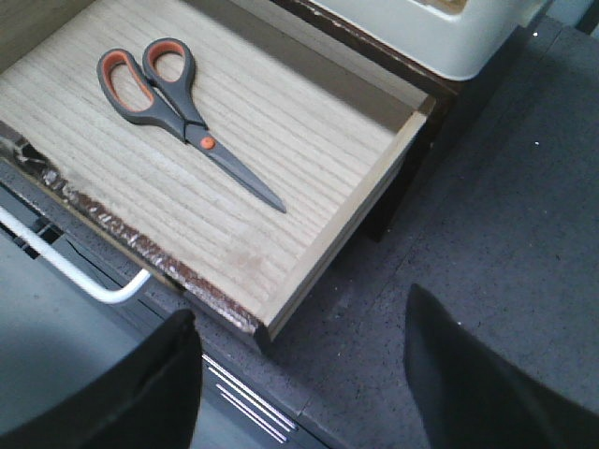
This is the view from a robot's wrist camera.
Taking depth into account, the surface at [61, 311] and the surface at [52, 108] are 1.08 meters apart.
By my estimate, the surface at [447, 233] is 0.46 meters from the camera.
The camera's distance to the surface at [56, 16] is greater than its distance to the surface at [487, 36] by 0.13 meters.
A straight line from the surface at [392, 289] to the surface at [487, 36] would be 0.24 meters long.
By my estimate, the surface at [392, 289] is 0.43 meters from the camera.
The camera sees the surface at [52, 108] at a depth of 0.36 meters.
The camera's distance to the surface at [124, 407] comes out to 0.07 meters.
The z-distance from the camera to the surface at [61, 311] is 1.28 meters.
